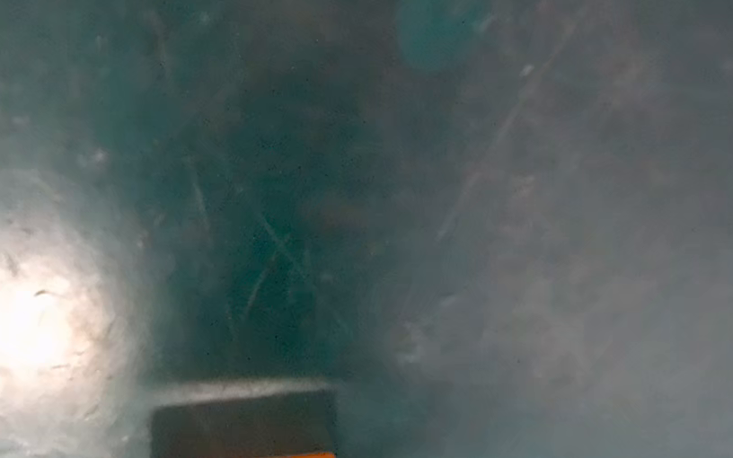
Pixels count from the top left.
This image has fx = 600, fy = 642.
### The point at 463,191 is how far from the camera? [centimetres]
approximately 9.2 cm

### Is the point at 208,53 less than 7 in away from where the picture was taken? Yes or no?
yes

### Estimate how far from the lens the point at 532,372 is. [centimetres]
approximately 10.7 cm

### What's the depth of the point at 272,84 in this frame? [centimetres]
approximately 8.0 cm

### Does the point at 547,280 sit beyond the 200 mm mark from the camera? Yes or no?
no

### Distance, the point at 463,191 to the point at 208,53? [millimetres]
approximately 40 mm

